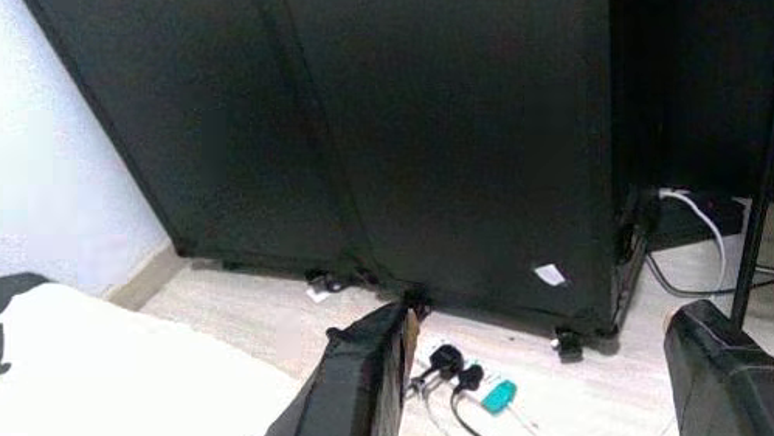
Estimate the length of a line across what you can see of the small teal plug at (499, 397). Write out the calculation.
Real size ≈ 5.8 cm
Edge pixels: (486, 410), (514, 383)
Size in pixels = √((514 - 486)² + (410 - 383)²) = 39 px
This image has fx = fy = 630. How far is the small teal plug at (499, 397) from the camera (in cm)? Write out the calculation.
Depth = focal length × real size / size in pixels = 630 × 5.8 / 39 = 93.7 cm
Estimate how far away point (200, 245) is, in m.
1.183
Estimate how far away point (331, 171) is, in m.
0.921
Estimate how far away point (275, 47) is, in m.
0.809
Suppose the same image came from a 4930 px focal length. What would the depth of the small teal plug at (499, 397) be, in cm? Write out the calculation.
Depth = focal length × real size / size in pixels = 4930 × 5.8 / 39 = 733.2 cm
